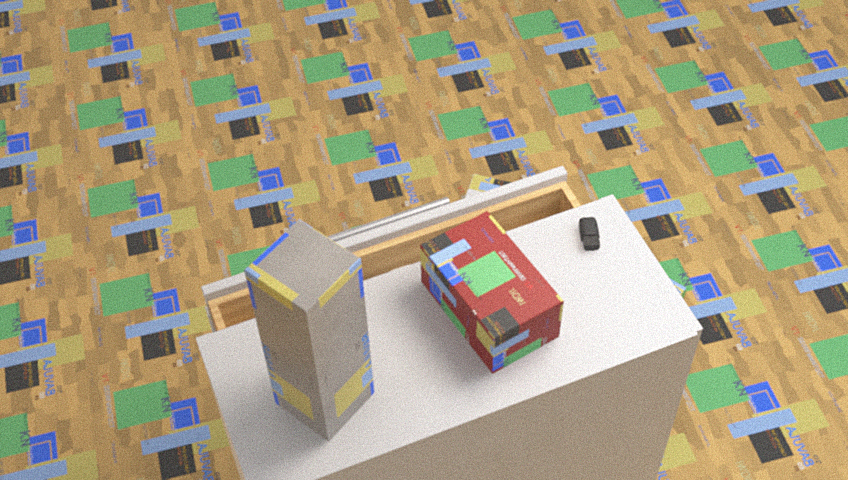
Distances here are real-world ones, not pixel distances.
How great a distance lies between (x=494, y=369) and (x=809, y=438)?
68.0 centimetres

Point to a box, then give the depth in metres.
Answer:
[491,291], 1.111 metres

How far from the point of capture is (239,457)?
1.080 m

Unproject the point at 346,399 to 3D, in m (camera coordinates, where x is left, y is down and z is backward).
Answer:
(0.071, 0.146, -1.071)

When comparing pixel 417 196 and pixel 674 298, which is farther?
pixel 417 196

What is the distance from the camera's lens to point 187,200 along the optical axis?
6.174 ft

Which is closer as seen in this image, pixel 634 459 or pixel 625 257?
pixel 625 257

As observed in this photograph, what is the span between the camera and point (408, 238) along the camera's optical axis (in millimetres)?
1270

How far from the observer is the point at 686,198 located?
186.5cm

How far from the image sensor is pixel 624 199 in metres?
1.866

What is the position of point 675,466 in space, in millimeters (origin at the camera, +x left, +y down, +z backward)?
(-339, 305, -1581)

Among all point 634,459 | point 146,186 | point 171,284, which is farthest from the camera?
point 146,186

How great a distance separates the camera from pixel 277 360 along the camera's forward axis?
1032 mm

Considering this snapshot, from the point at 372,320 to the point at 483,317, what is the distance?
13.2 cm

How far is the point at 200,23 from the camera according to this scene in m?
2.137

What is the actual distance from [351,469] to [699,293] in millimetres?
837

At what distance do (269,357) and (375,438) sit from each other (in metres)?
0.132

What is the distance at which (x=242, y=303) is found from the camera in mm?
1237
